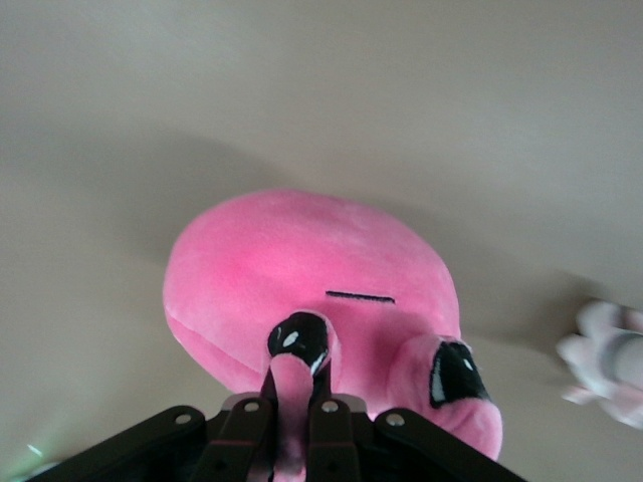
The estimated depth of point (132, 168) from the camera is 431 millimeters.
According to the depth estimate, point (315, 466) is 86 millimeters from the camera.
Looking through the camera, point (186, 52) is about 393 millimeters away.
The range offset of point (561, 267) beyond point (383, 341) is 309 millimeters.
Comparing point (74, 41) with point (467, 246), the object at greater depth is point (467, 246).
